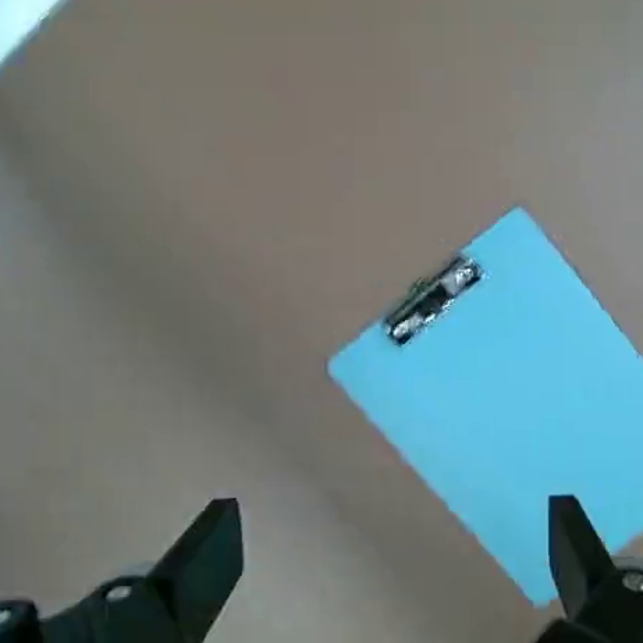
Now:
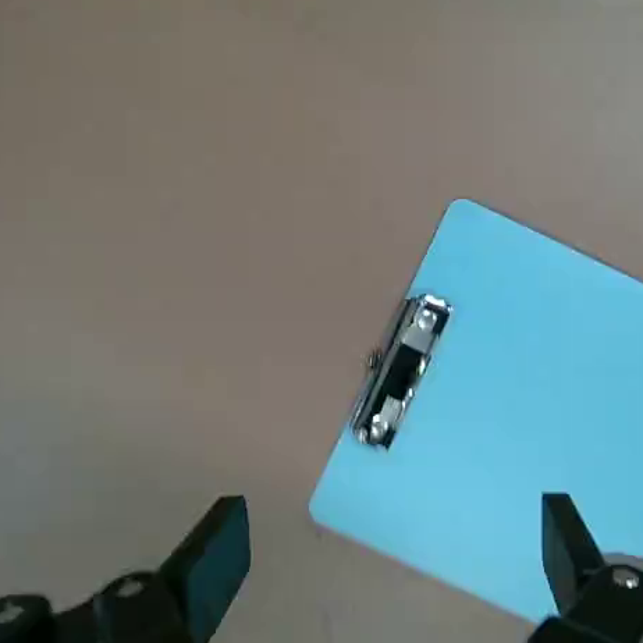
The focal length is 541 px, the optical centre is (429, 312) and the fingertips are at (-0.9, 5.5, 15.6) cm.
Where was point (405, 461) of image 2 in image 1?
[412, 361]
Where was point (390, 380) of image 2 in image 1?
[423, 302]
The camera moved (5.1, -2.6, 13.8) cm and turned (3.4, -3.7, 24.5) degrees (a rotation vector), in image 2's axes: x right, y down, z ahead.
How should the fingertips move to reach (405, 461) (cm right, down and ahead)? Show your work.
Match in image 1: (412, 361)
Lens distortion: small
Without the rotation = (412, 361) rotated by (-3.4, 3.7, -24.5) degrees = (475, 388)
Shift in y = 388 − 461 = -73 px
Pixels from centre = 388 − 312 = 76 px
Depth = (focal length × move down − pixels from centre × move ahead) ÷ shift = (541 × (-2.6) − 76 × 13.8) ÷ (-73) = (-1406.6 − 1048.8) ÷ (-73) = -2455.4 ÷ (-73) = 33.6 cm
Right of the camera = (x − centre x) × depth ÷ focal length = (405 − 429) × 33.6 ÷ 541 = -1.5 cm
Down from the camera = (y − centre y) × depth ÷ focal length = (461 − 312) × 33.6 ÷ 541 = 9.3 cm
Offset = (right, down, depth) − fingertips = (-1.5, 9.3, 33.6) − (-0.9, 5.5, 15.6) = (-0.6, 3.8, 18.0) cm
Is that point where the fingertips would close? no
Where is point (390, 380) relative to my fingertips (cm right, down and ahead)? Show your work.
Match in image 1: (423, 302)
Lens distortion: small
Without the rotation = (423, 302) rotated by (-3.4, 3.7, -24.5) degrees = (460, 329)
Shift in x = 460 − 390 = 70 px
Pixels from centre = 460 − 429 = 31 px
Depth = (focal length × move right − pixels from centre × move ahead) ÷ shift = (541 × 5.1 − 31 × 13.8) ÷ 70 = (2759.1 − 427.8) ÷ 70 = 2331.3 ÷ 70 = 33.3 cm
Right of the camera = (x − centre x) × depth ÷ focal length = (390 − 429) × 33.3 ÷ 541 = -2.4 cm
Down from the camera = (y − centre y) × depth ÷ focal length = (380 − 312) × 33.3 ÷ 541 = 4.2 cm
Offset = (right, down, depth) − fingertips = (-2.4, 4.2, 33.3) − (-0.9, 5.5, 15.6) = (-1.5, -1.3, 17.7) cm
Is that point where the fingertips would close? no
